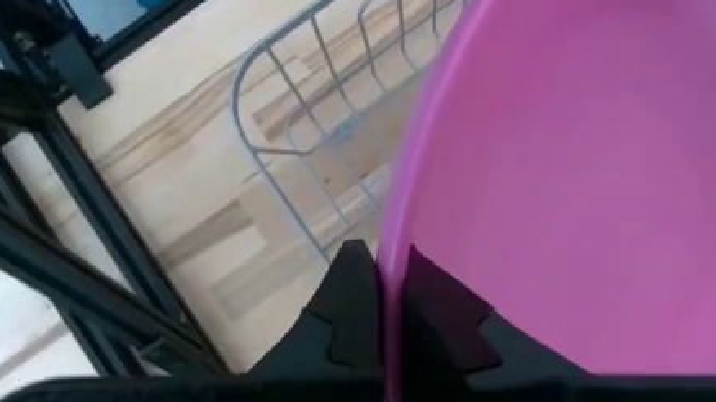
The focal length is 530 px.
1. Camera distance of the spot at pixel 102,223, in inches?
14.7 inches
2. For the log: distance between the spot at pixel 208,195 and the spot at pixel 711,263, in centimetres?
31.6 centimetres
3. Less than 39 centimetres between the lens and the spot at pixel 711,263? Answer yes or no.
Yes
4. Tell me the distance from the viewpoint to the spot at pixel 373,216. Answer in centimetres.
39.1 centimetres
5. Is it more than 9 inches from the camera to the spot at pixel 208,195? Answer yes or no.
Yes
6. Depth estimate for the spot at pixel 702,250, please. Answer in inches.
6.7 inches
